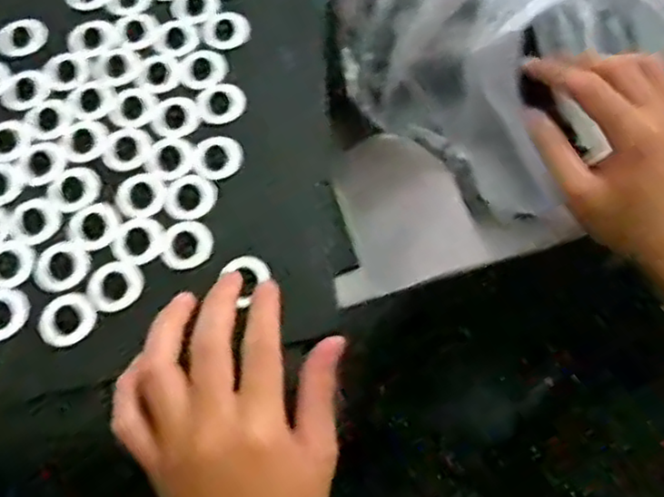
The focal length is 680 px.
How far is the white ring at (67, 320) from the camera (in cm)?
38.7
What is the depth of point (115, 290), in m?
0.394
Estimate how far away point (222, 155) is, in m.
0.416
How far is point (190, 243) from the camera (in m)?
0.396
